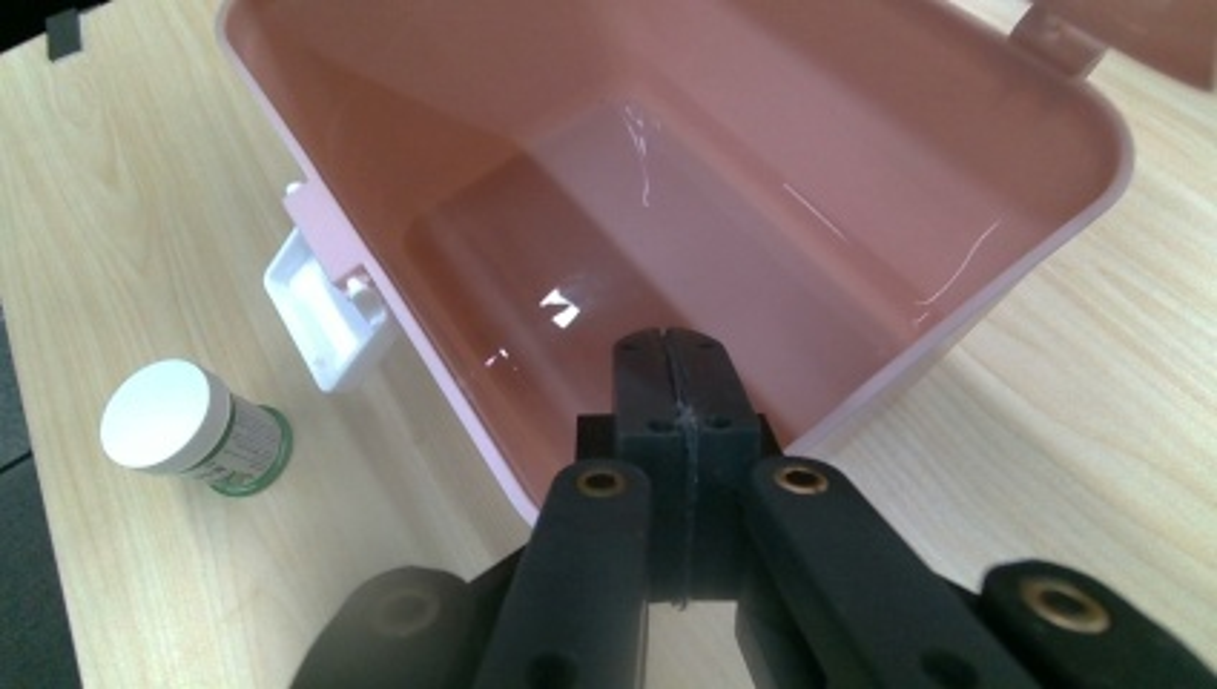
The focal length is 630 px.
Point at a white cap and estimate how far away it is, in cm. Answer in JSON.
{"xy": [167, 414], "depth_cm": 21.8}
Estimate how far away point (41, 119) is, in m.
0.38
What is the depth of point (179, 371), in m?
0.23
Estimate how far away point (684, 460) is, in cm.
8.0
